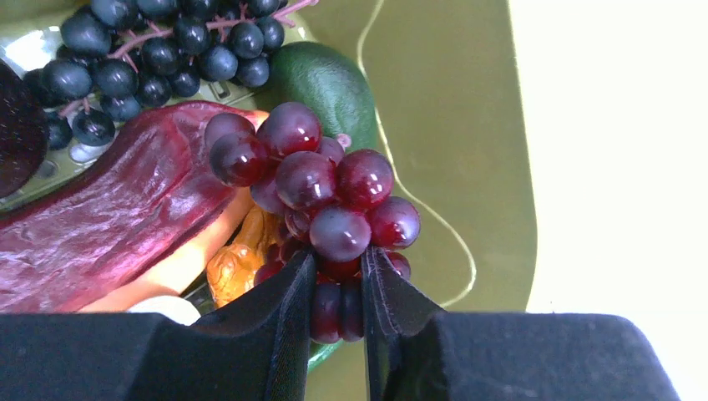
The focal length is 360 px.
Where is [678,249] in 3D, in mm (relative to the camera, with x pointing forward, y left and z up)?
(495, -445, -61)

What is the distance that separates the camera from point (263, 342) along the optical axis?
0.055 meters

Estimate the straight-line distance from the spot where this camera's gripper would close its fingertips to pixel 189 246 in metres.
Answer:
0.101

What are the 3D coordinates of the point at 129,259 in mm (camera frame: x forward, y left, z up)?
(185, 117, -28)

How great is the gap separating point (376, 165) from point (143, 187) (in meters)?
0.134

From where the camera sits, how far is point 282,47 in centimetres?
21.1

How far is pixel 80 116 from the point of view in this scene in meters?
0.177

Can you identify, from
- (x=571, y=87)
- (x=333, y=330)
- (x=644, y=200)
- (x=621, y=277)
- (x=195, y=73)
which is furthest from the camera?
(x=621, y=277)

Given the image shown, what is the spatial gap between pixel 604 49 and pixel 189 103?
430 millimetres

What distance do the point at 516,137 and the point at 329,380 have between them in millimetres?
192

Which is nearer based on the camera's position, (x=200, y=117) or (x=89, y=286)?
(x=89, y=286)

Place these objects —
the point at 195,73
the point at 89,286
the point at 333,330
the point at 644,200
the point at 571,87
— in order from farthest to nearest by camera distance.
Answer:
the point at 644,200, the point at 571,87, the point at 195,73, the point at 89,286, the point at 333,330

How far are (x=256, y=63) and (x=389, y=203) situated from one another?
131mm

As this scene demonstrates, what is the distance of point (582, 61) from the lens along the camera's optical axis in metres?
0.416

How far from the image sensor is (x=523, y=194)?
21.2 centimetres

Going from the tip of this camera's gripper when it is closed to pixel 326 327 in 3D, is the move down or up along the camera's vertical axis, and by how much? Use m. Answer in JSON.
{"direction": "down", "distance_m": 0.023}

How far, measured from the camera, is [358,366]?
24.3 centimetres

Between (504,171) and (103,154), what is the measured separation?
217 millimetres

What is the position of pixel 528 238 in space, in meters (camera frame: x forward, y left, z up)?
(0.224, -0.106, -0.021)

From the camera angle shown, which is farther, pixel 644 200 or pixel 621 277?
pixel 621 277

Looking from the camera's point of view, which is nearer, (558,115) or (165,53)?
(165,53)

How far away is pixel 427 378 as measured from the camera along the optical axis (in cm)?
3.4

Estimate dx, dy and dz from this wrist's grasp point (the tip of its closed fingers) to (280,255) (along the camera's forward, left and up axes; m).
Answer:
(0.002, 0.025, -0.003)

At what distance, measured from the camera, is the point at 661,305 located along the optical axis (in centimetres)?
58.0

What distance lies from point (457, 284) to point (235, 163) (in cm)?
19.2

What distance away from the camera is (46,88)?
0.523ft

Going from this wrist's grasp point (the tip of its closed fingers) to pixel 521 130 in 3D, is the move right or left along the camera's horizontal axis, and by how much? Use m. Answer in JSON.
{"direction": "right", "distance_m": 0.095}
